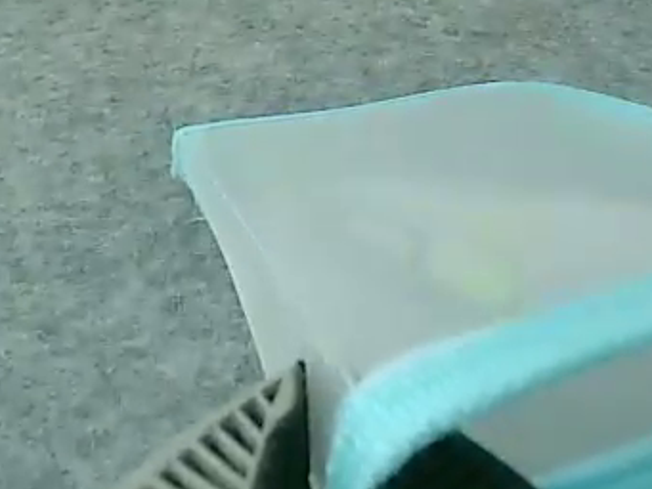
Is pixel <565, 85> less than 0.6 meters from the camera?
Yes.
Give me the depth of pixel <102, 304>.
Roughly 0.243 meters.
Which one is less deep in the scene, pixel <169, 182> or pixel <0, 474>?
Pixel <0, 474>.
Could you estimate how far pixel <21, 102> is from the camera?
Roughly 0.293 meters.
I'd like the distance from the camera to pixel <146, 109>.
Roughly 0.286 meters.
What's the range from the camera to pixel <285, 23>?
Roughly 0.306 meters.
